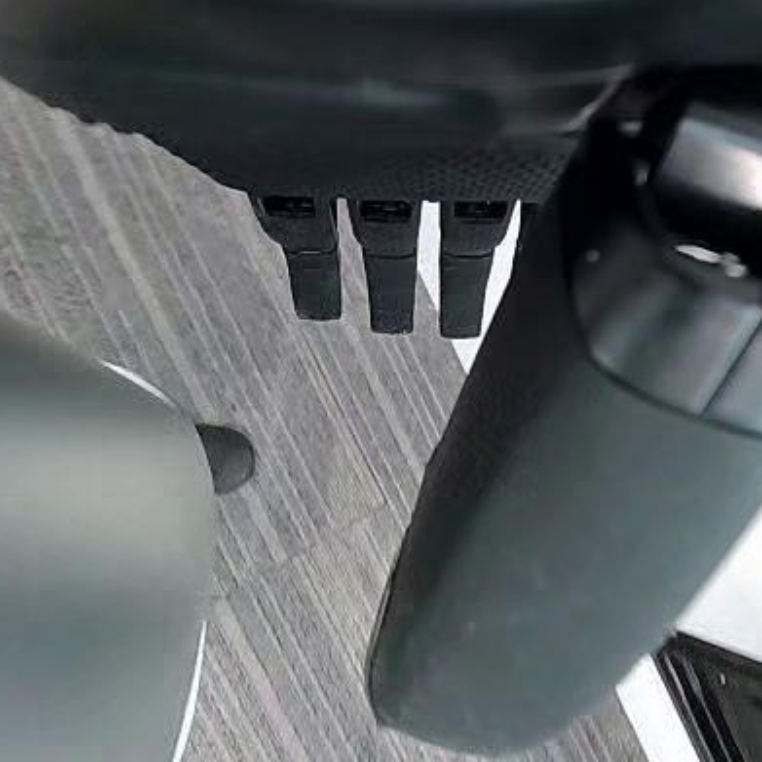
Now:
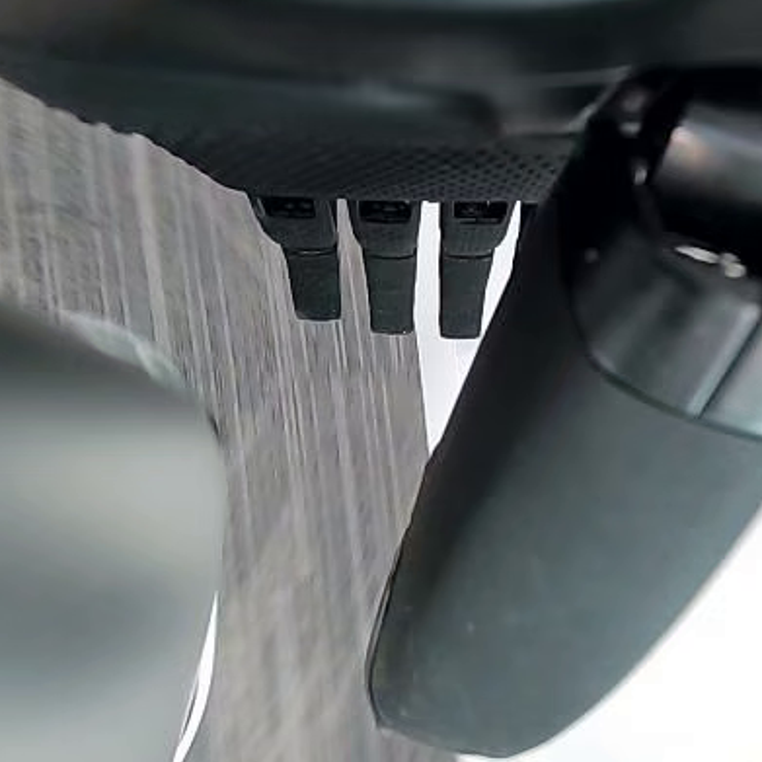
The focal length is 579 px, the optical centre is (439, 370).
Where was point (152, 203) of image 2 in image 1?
[104, 199]
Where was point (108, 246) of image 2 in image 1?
[79, 255]
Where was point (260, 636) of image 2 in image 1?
[352, 567]
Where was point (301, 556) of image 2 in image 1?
[364, 487]
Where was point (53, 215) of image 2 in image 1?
[17, 242]
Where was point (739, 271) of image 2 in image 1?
on the gripper
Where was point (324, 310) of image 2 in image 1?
on the gripper
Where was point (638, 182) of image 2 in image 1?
on the gripper
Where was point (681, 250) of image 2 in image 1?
on the gripper
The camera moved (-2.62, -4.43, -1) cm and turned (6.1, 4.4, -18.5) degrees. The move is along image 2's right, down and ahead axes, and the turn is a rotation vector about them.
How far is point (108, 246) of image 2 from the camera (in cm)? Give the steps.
Same point in image 1: (79, 255)
Lens distortion: small
Corrected for the turn = (79, 255) rotated by (-6.1, -4.4, 18.5) degrees = (73, 196)
Parallax in y = 196 - 246 = -50 px
Pixels from centre = 196 - 370 = -174 px
Depth = (focal length * move down - pixels from centre * move ahead) / parallax = (579 * (-4.43) - (-174) * (-1)) / (-50) = (-2564.97 - 174) / (-50) = -2738.97 / (-50) = 54.8 cm
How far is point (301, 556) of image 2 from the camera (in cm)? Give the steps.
Same point in image 1: (364, 487)
Lens distortion: small
Corrected for the turn = (364, 487) rotated by (-6.1, -4.4, 18.5) degrees = (271, 515)
Parallax in y = 515 - 556 = -41 px
Pixels from centre = 515 - 370 = 145 px
Depth = (focal length * move down - pixels from centre * move ahead) / parallax = (579 * (-4.43) - 145 * (-1)) / (-41) = (-2564.97 - (-145)) / (-41) = -2419.97 / (-41) = 59.0 cm
